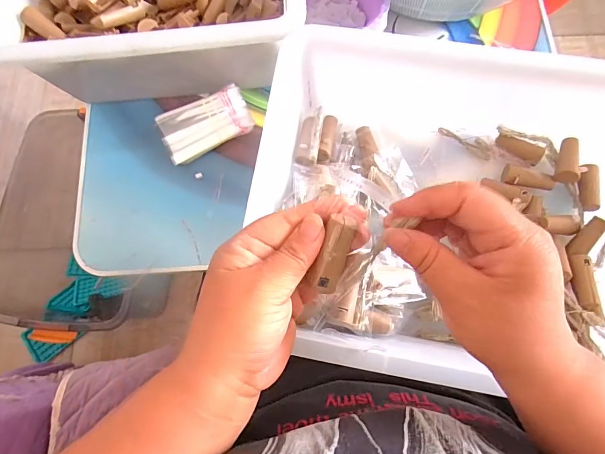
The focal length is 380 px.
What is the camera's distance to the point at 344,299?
0.314 metres

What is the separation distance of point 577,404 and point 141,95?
1.714ft

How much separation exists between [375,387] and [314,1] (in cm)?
43.0

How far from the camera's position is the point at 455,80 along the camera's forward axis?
0.459 m

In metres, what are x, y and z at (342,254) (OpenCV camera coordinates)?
(0.025, 0.017, 0.233)

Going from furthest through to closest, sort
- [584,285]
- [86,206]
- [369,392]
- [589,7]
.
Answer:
[589,7]
[86,206]
[584,285]
[369,392]

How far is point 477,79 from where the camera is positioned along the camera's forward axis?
0.455 meters

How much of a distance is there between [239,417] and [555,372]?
0.563 ft

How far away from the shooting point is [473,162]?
421 mm

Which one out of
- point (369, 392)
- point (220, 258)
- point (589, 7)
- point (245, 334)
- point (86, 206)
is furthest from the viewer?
point (589, 7)

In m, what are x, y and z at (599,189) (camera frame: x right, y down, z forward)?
(0.307, -0.039, 0.388)

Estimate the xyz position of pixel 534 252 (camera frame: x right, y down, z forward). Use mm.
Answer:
(112, 12, 182)

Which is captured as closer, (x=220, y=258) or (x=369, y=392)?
(x=220, y=258)

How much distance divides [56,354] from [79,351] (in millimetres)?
55

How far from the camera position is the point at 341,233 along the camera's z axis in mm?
225

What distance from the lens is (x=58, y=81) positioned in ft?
1.438

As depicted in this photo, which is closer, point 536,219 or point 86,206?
point 536,219

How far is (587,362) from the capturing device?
0.194 m

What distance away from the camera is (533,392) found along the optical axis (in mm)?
197

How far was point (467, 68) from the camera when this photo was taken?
0.459 meters

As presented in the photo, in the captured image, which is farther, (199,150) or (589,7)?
(589,7)

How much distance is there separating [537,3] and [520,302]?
485mm

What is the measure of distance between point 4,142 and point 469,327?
1.327m
